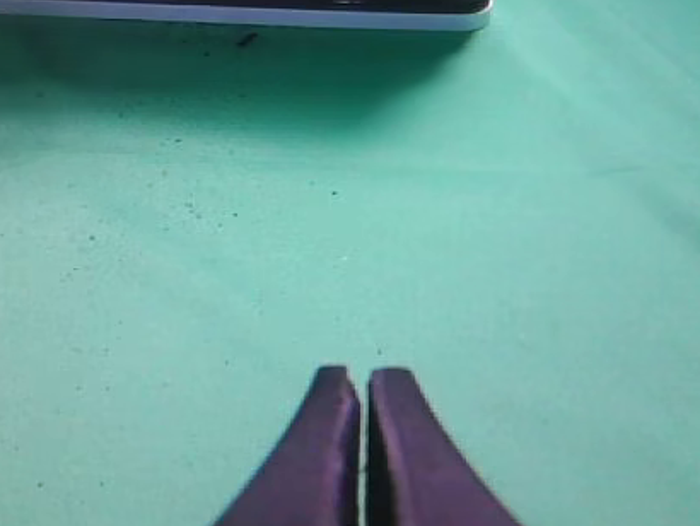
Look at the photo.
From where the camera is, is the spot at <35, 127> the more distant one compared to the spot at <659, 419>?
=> Yes.
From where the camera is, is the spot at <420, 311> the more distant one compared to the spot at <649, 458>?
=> Yes.
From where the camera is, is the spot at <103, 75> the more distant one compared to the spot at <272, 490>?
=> Yes.
